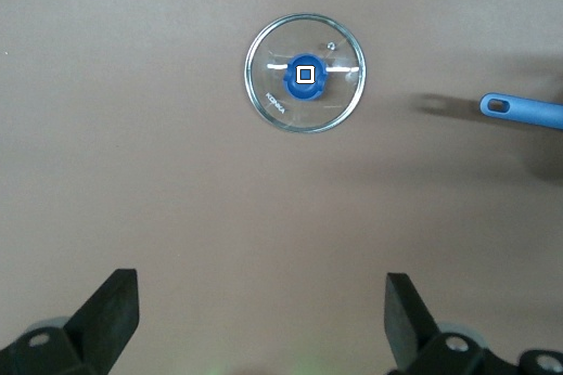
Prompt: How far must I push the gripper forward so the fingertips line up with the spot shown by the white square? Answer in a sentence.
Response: Moving straight along its axis, the tool tip reaches the level of the spot shown by the white square after 40cm.

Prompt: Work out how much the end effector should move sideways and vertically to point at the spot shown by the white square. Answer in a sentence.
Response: To aim the arm at the spot shown by the white square, jog it 3cm to the right and 11cm up.

